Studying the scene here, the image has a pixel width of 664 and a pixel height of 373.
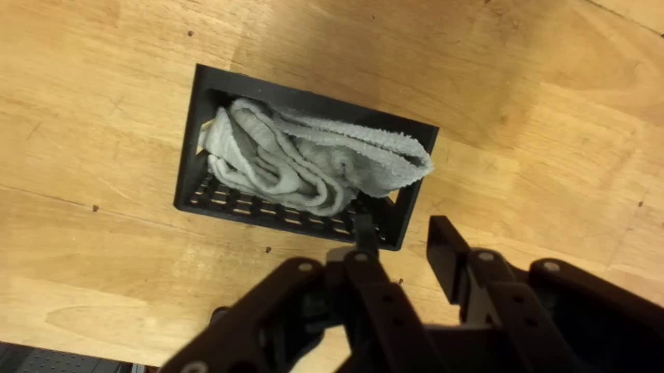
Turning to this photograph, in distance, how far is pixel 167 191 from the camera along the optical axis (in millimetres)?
333

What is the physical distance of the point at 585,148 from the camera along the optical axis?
14.94 inches

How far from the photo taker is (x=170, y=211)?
338 millimetres

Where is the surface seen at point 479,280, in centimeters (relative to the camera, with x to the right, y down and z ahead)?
(4.3, 2.7, 11.1)

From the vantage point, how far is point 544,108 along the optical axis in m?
0.36

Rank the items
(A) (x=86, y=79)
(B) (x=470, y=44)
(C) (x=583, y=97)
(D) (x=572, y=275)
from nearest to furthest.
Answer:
(D) (x=572, y=275)
(A) (x=86, y=79)
(B) (x=470, y=44)
(C) (x=583, y=97)

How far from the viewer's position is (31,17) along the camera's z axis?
0.28 meters

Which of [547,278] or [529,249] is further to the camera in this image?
[529,249]

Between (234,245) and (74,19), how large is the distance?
0.22 metres

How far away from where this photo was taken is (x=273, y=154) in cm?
25.3

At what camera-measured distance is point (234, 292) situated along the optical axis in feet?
1.21

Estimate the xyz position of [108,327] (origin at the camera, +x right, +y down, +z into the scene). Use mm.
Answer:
(-212, 131, 359)

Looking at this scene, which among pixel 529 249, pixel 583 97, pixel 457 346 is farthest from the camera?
pixel 529 249

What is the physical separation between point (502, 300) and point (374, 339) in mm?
36

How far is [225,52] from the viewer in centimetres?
31.0

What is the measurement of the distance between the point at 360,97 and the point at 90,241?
269mm

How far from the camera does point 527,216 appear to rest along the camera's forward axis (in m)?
0.39

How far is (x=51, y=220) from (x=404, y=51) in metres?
0.34

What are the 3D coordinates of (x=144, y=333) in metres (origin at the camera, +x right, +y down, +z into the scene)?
(-0.181, 0.140, 0.366)

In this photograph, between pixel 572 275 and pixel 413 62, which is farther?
pixel 413 62

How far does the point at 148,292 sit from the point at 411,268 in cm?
25.5

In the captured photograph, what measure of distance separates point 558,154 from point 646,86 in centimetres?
10.4
